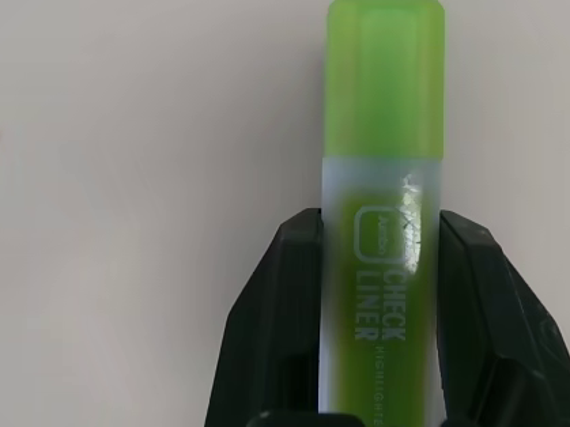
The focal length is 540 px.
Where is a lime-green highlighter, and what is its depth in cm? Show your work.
Position in the image: (387, 49)
Edge pixels: (323, 217), (437, 219)
Size in pixels = √((437 − 323)² + (219 − 217)²) = 114 px
Physical size ≈ 2.3 cm
Distance from the camera = focal length × physical size / size in pixels = 540 × 2.3 / 114 = 10.9 cm
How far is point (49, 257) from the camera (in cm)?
15.2
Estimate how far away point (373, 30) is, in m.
0.10
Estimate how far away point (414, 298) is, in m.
0.11
